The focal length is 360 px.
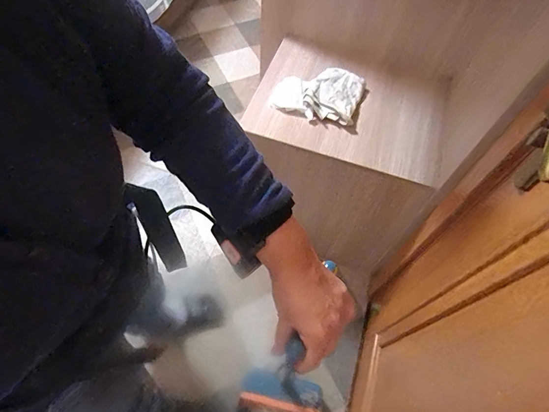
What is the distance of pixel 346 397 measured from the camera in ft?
3.750

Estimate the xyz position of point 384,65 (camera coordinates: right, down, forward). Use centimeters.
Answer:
(30.3, -38.9, 98.6)

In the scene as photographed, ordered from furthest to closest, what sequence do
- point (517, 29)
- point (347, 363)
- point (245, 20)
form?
point (245, 20), point (347, 363), point (517, 29)

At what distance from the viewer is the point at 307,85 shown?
3.102ft

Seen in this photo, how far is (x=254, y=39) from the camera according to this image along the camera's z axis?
1.954m

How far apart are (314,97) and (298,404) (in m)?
0.850

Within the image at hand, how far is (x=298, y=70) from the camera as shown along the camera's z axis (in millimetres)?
978

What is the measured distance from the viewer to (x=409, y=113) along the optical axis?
3.218 feet

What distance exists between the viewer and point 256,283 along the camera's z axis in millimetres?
1294

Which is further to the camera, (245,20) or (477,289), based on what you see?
(245,20)

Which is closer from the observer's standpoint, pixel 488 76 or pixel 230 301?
pixel 488 76

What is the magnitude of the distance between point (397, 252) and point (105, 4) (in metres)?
0.952

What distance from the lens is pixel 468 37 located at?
0.764 meters

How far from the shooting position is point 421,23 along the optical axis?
845 mm

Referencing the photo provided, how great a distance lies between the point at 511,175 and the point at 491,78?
245mm

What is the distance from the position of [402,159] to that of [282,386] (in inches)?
29.71

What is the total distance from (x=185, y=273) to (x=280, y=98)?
2.348ft

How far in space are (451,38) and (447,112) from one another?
17.4 centimetres

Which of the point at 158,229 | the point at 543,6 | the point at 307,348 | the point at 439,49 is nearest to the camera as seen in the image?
the point at 307,348

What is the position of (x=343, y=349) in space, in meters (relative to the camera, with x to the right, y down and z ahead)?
(0.232, 0.482, 1.195)

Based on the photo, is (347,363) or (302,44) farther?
(347,363)

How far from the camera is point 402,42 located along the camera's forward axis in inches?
36.12

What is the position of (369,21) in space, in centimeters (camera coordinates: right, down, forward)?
(25.5, -49.2, 95.2)
